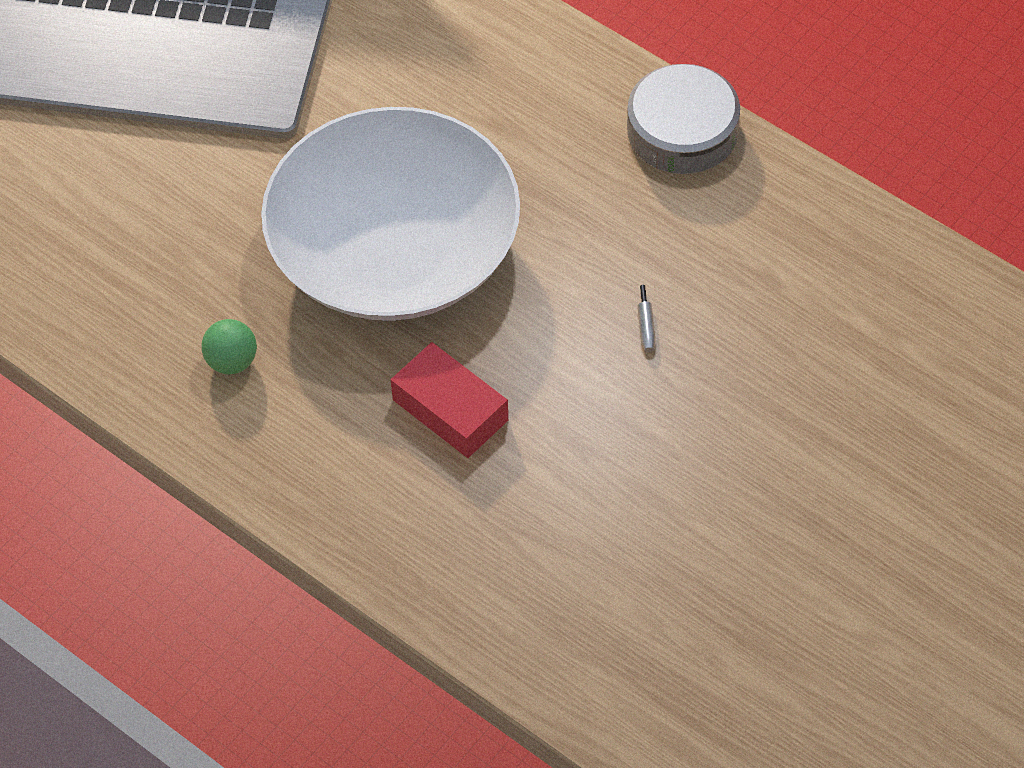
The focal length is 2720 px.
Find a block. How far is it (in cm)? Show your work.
Location: (449, 399)
Edge pixels: (406, 365), (493, 433)
Span in pixels = √((493 - 406)² + (433 - 365)²) = 110 px
Physical span ≈ 8.0 cm
Depth = focal length · physical span / span in pixels = 2720 · 8.0 / 110 = 197.8 cm
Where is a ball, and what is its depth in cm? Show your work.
Location: (229, 346)
Edge pixels: (209, 327), (247, 365)
Span in pixels = √((247 - 209)² + (365 - 327)²) = 54 px
Physical span ≈ 3.9 cm
Depth = focal length · physical span / span in pixels = 2720 · 3.9 / 54 = 196.4 cm
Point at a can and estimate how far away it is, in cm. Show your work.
Location: (683, 118)
Edge pixels: (627, 119), (739, 119)
Span in pixels = 739 - 627 = 112 px
Physical span ≈ 8.4 cm
Depth = focal length · physical span / span in pixels = 2720 · 8.4 / 112 = 204.0 cm
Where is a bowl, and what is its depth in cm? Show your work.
Location: (390, 212)
Edge pixels: (262, 214), (518, 214)
Span in pixels = 518 - 262 = 256 px
Physical span ≈ 18.7 cm
Depth = focal length · physical span / span in pixels = 2720 · 18.7 / 256 = 198.7 cm
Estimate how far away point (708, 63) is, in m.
3.189
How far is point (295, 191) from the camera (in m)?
2.023
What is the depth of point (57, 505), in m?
2.887
